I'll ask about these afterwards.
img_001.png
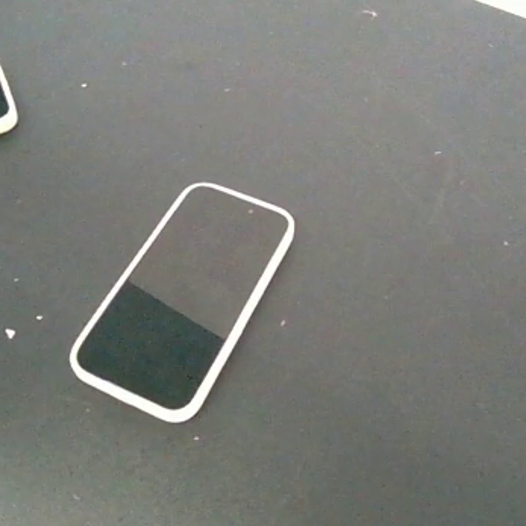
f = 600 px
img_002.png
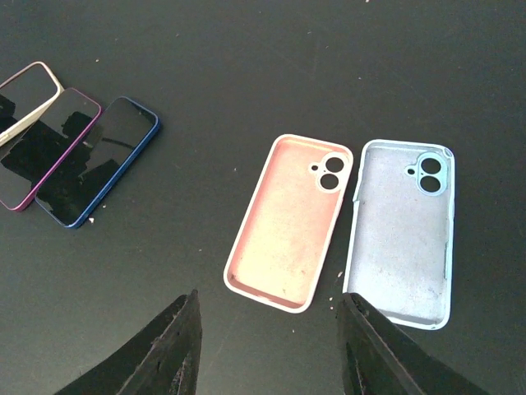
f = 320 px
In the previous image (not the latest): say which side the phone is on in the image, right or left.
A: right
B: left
B
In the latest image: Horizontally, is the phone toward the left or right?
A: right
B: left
B
